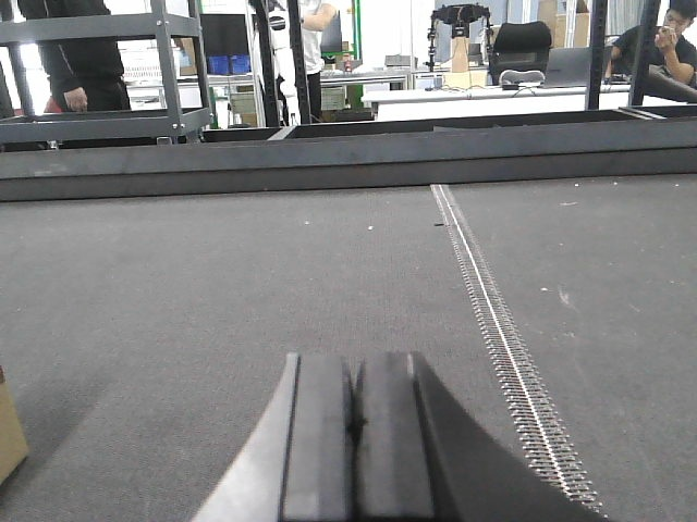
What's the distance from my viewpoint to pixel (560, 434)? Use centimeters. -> 32.2 cm, roughly.
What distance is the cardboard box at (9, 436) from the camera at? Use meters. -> The depth is 0.321 m.
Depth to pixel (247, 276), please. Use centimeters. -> Approximately 57.9 cm.
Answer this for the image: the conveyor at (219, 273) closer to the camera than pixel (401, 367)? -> nope
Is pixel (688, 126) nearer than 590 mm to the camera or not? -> nope
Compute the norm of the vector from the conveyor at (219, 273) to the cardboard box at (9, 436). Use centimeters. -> approx 28.7 cm
